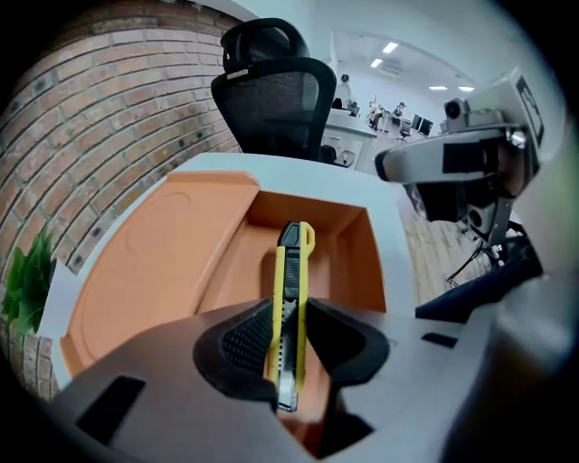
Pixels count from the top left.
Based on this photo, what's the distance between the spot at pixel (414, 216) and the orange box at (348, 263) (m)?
In the real scene, the spot at pixel (414, 216) and the orange box at (348, 263) are separated by 1.911 m, point to point.
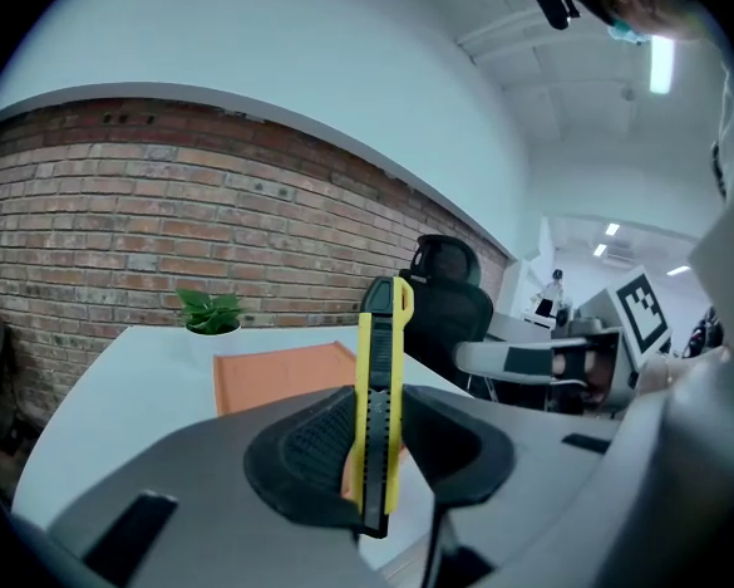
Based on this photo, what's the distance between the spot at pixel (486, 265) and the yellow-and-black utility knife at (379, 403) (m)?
In the real scene, the spot at pixel (486, 265) and the yellow-and-black utility knife at (379, 403) are separated by 1.998 m, point to point.
